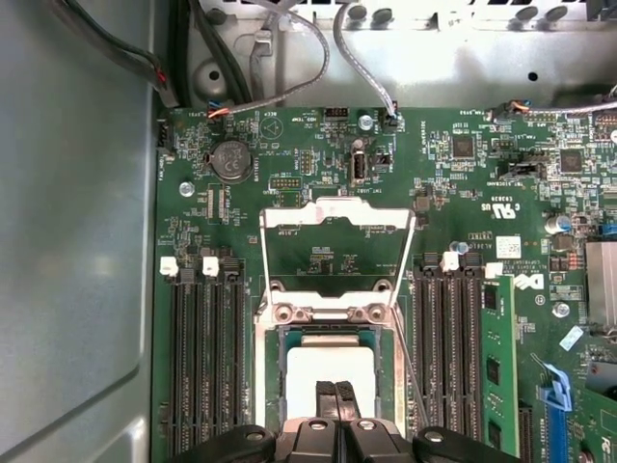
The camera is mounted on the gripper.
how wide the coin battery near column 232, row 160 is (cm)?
It's about 2.1 cm across.
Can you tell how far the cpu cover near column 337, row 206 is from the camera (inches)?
5.6 in, roughly.
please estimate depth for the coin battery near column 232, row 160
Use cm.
That's 19.5 cm.
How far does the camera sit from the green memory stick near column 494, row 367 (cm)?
Roughly 17.7 cm.
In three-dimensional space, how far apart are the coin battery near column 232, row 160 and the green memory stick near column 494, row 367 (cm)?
I'd say 16.2 cm.
